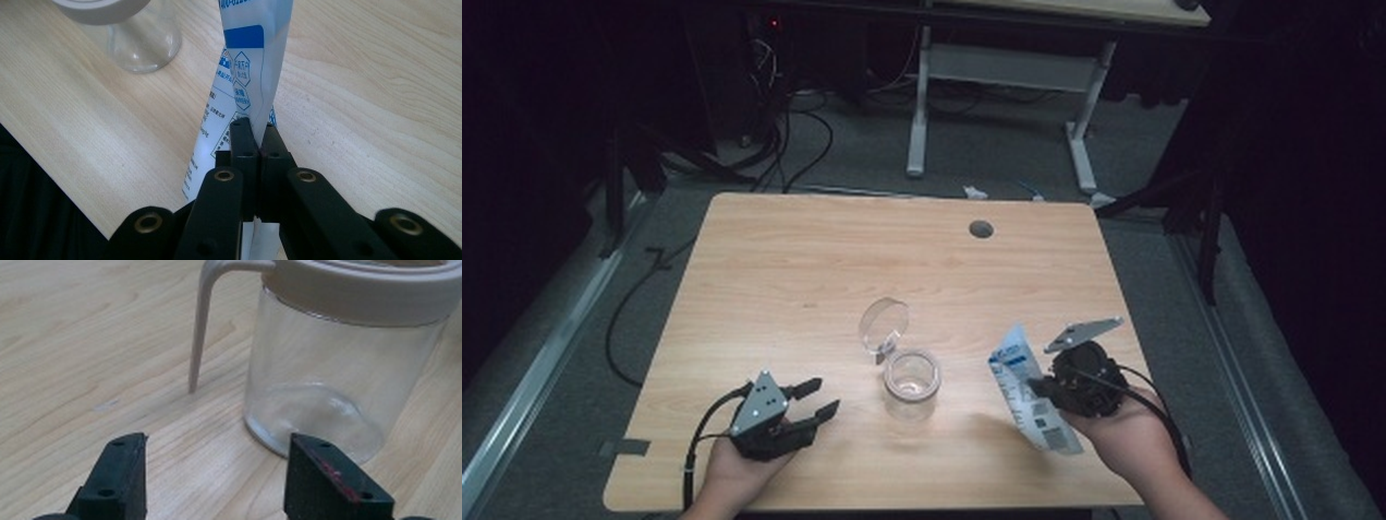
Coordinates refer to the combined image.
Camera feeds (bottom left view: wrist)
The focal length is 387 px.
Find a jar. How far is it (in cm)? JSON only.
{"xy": [343, 355], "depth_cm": 15.5}
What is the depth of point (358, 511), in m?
0.071
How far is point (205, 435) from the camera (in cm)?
20.9
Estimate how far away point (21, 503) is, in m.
0.172
